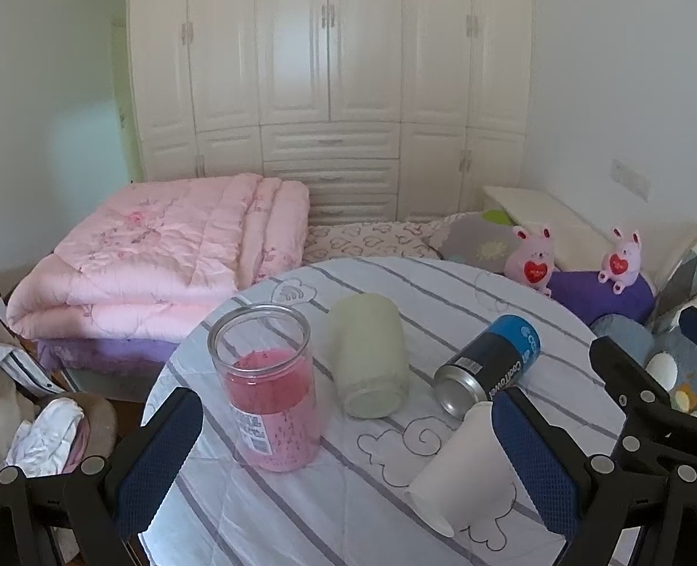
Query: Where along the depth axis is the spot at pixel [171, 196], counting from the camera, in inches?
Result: The spot at pixel [171, 196] sits about 50.8in away.
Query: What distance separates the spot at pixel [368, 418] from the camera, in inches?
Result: Maybe 12.2in.
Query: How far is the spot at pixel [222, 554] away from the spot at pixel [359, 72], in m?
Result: I'd say 1.985m.
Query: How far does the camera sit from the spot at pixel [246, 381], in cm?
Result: 20.4cm.
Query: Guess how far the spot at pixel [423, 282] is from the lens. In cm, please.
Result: I'd estimate 49.9cm.
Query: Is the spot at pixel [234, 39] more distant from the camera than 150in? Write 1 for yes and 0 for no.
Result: 0
